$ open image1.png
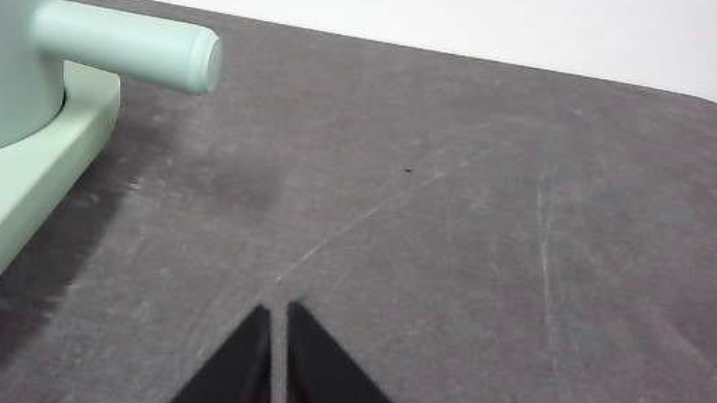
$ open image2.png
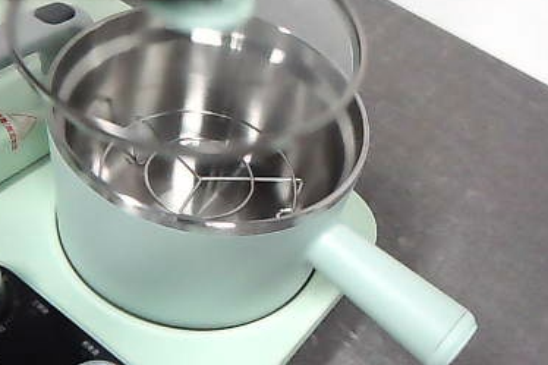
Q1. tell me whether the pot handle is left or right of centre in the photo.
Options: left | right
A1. right

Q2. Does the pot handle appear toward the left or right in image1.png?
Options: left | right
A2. left

